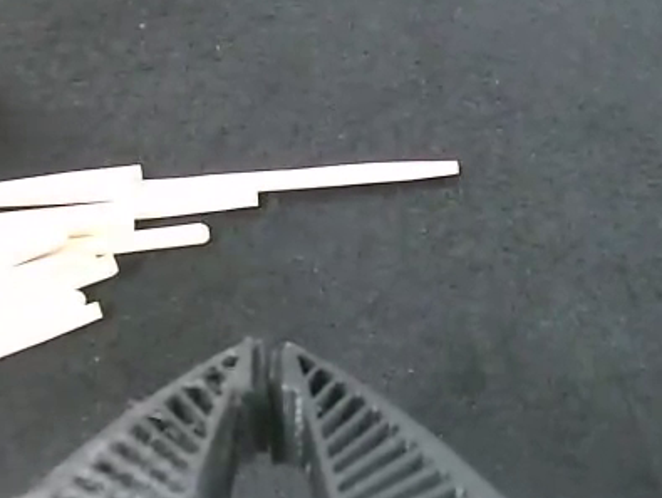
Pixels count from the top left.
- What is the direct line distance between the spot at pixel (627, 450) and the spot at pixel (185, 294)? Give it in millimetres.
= 113
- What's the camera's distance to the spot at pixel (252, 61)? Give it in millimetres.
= 233
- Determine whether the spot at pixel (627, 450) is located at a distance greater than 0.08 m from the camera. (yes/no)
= Yes
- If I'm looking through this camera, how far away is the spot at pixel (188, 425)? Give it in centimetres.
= 11.3
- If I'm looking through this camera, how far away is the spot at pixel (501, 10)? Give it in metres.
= 0.240
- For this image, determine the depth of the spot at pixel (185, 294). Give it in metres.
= 0.197
